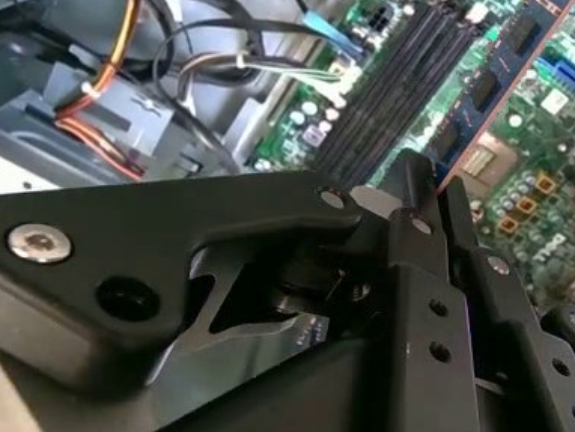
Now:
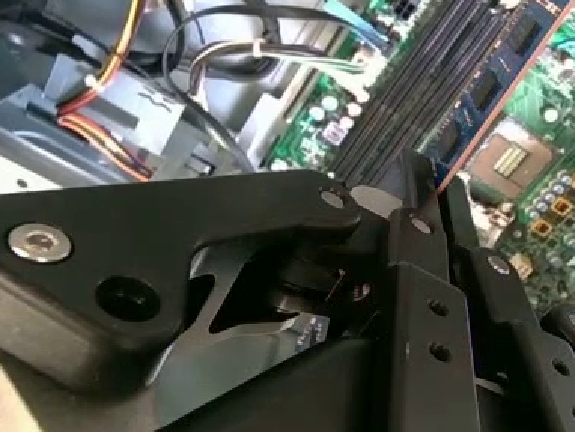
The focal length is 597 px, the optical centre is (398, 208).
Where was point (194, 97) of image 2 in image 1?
[183, 102]
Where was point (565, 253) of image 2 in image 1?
[530, 248]
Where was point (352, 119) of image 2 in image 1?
[331, 123]
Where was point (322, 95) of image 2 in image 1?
[303, 100]
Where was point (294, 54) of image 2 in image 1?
[274, 66]
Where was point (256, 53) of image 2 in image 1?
[240, 64]
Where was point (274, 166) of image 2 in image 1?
[258, 165]
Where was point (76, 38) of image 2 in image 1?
[72, 48]
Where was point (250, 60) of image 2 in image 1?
[234, 69]
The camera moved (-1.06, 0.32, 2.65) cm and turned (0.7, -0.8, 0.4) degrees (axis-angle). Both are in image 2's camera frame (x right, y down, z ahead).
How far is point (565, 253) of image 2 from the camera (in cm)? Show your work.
Match in image 1: (530, 248)
Lens distortion: small
Without the rotation = (530, 248) rotated by (-0.7, 0.8, -0.4) degrees = (539, 255)
Disparity in x = 539 - 565 = -26 px
Pixels from centre = 539 - 398 = 141 px
Depth = (focal length · move right - pixels from centre · move ahead) / disparity = (597 · (-1.06) - 141 · 2.65) / (-26) = (-632.82 - 373.65) / (-26) = -1006.47 / (-26) = 38.7 cm
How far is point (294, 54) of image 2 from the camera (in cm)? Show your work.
Match in image 1: (274, 66)
Lens distortion: small
Without the rotation = (274, 66) rotated by (-0.7, 0.8, -0.4) degrees = (282, 75)
Disparity in y = 75 - 54 = 21 px
Pixels from centre = 75 - 208 = -133 px
Depth = (focal length · move down - pixels from centre · move ahead) / disparity = (597 · 0.32 - (-133) · 2.65) / 21 = (191.04 - (-352.45)) / 21 = 543.49 / 21 = 25.9 cm
